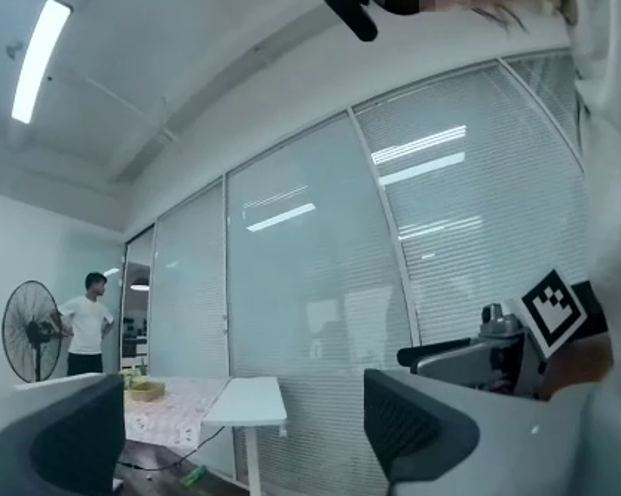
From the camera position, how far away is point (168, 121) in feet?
7.393

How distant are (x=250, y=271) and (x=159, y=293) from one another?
3.849 ft

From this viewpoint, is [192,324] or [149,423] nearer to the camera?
[149,423]

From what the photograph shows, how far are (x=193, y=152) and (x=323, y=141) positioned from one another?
1.575m

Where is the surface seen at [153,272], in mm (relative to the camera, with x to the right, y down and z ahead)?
(-1637, 245, 1973)

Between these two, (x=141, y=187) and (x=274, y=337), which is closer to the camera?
(x=274, y=337)

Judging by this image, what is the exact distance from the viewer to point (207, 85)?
2055 mm

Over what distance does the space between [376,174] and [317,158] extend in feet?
1.392

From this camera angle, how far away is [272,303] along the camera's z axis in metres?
1.299

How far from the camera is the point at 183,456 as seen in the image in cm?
120.4

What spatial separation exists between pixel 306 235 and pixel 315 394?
885 millimetres

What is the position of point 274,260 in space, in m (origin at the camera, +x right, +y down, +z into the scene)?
(-0.224, 0.078, 1.381)

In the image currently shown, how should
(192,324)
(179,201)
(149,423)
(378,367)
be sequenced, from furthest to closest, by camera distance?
(179,201) → (192,324) → (378,367) → (149,423)

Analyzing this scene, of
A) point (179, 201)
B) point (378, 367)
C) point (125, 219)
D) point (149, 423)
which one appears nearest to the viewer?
point (149, 423)

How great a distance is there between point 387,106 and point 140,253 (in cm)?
301.7

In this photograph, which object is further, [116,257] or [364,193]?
[116,257]

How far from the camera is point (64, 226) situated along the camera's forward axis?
5.711 ft

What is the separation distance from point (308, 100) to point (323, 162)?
654mm

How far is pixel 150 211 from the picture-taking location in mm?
2301

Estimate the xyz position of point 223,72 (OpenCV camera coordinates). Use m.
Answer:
(-0.831, -1.955, 1.992)

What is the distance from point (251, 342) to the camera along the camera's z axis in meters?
1.278

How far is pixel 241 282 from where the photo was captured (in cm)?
143.6

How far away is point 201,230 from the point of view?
1.784 metres
